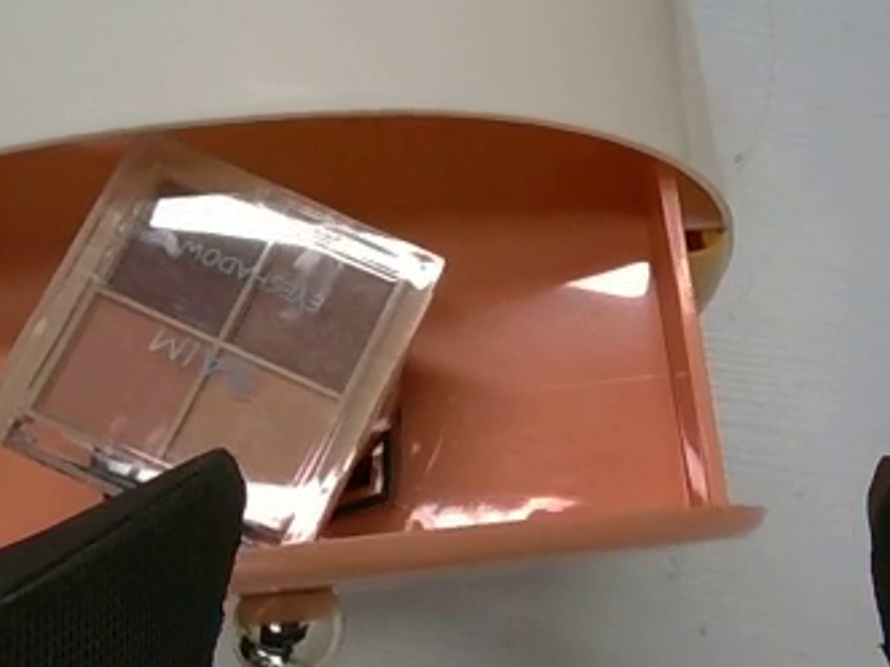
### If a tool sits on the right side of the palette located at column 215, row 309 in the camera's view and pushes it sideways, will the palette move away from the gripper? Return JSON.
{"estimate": "yes"}

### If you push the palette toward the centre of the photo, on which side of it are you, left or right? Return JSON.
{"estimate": "left"}

